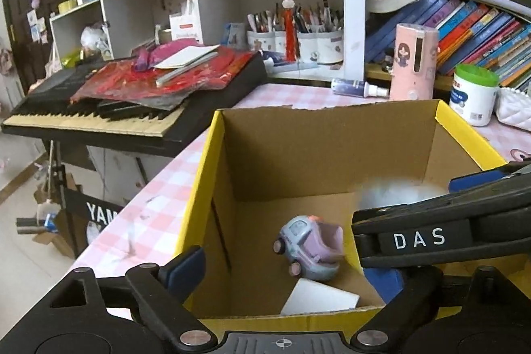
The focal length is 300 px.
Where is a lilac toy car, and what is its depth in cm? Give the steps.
Location: (312, 243)
Endpoints: (279, 235), (340, 261)
Size in pixels = √((340 − 279)² + (261 − 235)²) = 66 px
True size ≈ 5.7 cm
Distance from the camera = focal length × true size ÷ size in pixels = 300 × 5.7 ÷ 66 = 25.9 cm
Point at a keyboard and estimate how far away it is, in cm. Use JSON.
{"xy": [123, 126], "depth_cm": 52.0}
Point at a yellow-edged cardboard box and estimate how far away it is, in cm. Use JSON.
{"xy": [271, 164], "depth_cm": 32.0}
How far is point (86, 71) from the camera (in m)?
0.794
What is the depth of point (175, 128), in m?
0.492
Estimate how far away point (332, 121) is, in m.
0.295
